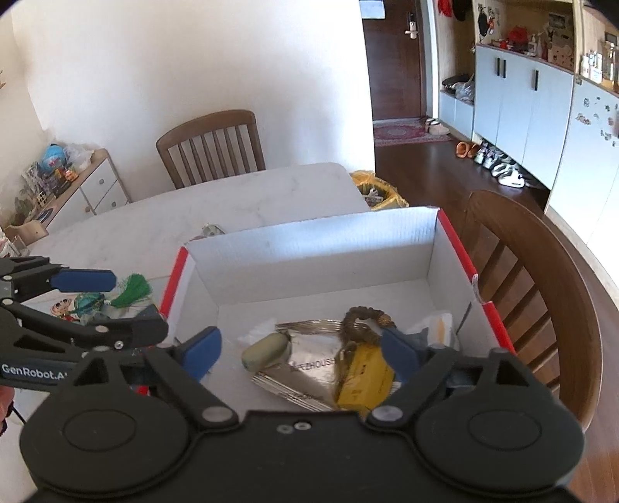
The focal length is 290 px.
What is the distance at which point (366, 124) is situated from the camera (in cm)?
122.3

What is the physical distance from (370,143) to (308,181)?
90.5cm

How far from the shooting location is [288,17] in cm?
84.2

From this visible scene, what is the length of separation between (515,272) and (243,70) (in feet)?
3.907

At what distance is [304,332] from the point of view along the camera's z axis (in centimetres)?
27.4

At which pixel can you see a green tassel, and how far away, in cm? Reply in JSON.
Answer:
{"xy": [134, 290], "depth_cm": 41.9}

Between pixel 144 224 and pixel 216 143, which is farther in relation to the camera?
pixel 216 143

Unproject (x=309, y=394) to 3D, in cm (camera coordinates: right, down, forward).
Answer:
(0.5, 12.2, 25.2)

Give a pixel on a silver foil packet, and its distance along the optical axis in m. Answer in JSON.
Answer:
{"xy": [310, 360], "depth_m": 0.256}

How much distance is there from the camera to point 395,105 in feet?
8.529

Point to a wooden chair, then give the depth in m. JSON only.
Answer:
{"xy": [542, 279], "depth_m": 0.320}

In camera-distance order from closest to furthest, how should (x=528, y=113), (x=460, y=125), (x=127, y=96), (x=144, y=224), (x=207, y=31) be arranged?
(x=144, y=224) → (x=207, y=31) → (x=127, y=96) → (x=528, y=113) → (x=460, y=125)

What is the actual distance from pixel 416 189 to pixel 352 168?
0.697m

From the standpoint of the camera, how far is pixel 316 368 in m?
0.254

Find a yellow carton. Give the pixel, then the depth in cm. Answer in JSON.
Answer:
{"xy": [364, 379], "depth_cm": 23.4}

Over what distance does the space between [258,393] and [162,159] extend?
116.6 cm

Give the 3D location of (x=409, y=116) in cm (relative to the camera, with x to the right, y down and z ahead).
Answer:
(114.6, -160.8, 269.0)

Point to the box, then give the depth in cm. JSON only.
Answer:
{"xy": [310, 248], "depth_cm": 30.8}

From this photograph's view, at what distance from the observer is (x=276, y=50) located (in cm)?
94.8

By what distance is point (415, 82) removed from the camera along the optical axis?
2.419 meters

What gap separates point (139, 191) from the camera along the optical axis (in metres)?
1.307

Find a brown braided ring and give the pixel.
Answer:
(364, 321)

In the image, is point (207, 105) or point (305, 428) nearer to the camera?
point (305, 428)
